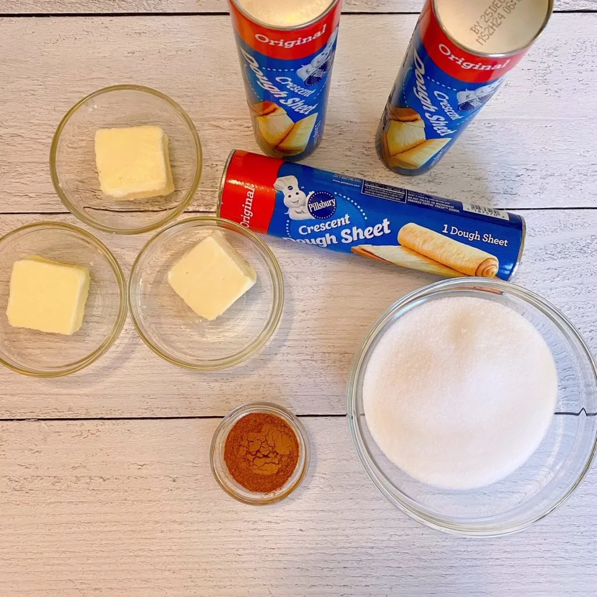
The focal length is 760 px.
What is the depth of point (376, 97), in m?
0.518
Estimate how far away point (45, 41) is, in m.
0.515
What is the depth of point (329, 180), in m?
0.479
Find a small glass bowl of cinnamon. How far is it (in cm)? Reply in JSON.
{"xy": [259, 453], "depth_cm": 49.6}
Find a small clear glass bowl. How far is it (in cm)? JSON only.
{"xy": [182, 320], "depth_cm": 51.9}
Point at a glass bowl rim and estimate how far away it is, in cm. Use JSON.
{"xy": [273, 312], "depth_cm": 50.5}
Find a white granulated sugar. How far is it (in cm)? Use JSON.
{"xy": [459, 392], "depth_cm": 47.2}
